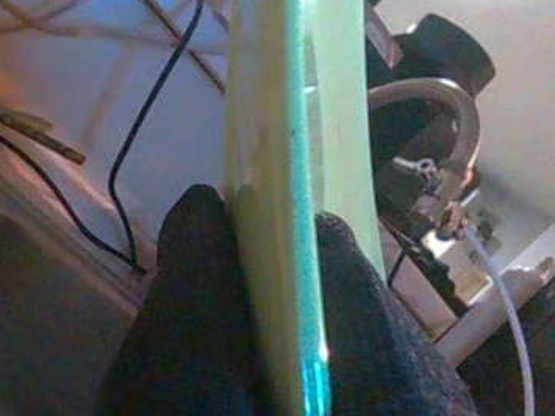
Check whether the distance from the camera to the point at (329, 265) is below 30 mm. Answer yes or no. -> no
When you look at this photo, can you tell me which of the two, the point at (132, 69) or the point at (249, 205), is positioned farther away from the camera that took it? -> the point at (132, 69)
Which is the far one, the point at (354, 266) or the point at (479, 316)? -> the point at (479, 316)
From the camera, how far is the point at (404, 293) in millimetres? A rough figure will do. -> 745 mm
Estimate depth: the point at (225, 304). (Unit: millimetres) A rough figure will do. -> 69 mm
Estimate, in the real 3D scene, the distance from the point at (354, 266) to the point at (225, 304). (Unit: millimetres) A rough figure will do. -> 16 mm
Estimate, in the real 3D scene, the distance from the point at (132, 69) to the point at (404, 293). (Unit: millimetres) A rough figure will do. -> 400 mm
